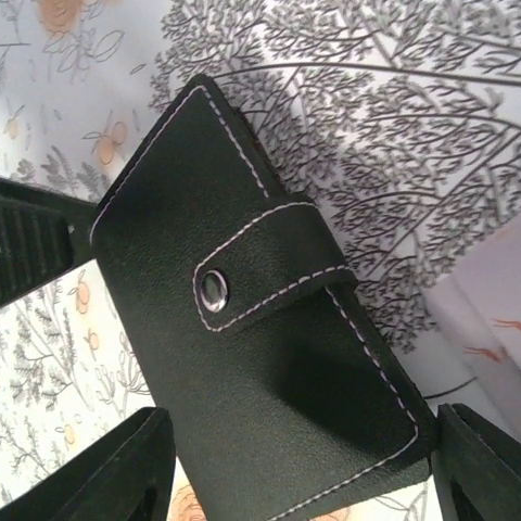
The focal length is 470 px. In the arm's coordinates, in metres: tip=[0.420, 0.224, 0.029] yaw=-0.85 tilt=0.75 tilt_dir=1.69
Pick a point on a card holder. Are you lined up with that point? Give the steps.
Card holder: pixel (279, 382)
Going straight down, the gripper lands at: (320, 424)
Error right in the picture ≈ -0.011 m
Error up in the picture ≈ 0.007 m
Picture right, in the arm's axes = (cos(yaw), sin(yaw)) = (cos(-0.85), sin(-0.85)) = (0.660, -0.751)
Picture up, in the arm's axes = (-sin(yaw), cos(yaw)) = (0.751, 0.660)
Move = error right × picture right + error up × picture up = -0.011 × (0.660, -0.751) + 0.007 × (0.751, 0.660) = (-0.002, 0.013) m
Goal = tip + move = (0.420, 0.224) + (-0.002, 0.013) = (0.418, 0.237) m
Distance to move = √((-0.002)² + 0.013²) = 0.013 m
Lined up (within 0.02 m)? 0.013 < 0.02, so yes
